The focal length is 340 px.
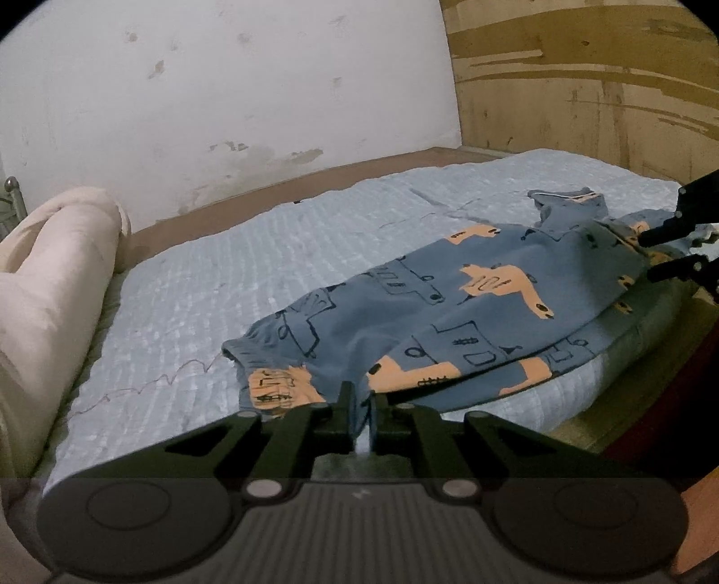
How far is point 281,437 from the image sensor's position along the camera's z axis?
82 mm

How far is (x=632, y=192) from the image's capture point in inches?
18.62

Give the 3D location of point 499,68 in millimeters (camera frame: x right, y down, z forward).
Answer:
(570, -1022, 1061)

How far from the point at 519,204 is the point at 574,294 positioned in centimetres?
31.6

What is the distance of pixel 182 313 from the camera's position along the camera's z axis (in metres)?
0.365

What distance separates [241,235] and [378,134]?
114.3cm

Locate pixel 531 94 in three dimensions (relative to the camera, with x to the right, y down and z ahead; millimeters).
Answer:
(647, -838, 984)

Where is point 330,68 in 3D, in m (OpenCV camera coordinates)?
(-0.156, -1.076, 1.211)

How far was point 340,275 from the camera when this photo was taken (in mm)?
361

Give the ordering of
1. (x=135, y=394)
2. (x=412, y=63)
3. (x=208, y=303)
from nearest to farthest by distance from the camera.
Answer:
(x=135, y=394) → (x=208, y=303) → (x=412, y=63)

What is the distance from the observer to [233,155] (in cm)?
127.3

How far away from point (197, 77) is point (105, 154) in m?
0.531

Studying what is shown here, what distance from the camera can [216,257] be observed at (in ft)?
1.653

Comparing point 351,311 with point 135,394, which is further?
point 135,394

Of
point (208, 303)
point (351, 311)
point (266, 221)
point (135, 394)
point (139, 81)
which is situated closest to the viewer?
point (351, 311)

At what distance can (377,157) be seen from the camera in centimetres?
148.6

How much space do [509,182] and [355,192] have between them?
0.316 metres

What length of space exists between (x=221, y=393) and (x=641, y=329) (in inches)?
12.83

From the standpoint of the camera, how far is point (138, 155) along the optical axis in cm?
110.0

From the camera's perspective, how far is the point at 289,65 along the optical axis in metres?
1.149

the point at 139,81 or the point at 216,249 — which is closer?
the point at 216,249

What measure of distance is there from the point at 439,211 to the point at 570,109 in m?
0.892
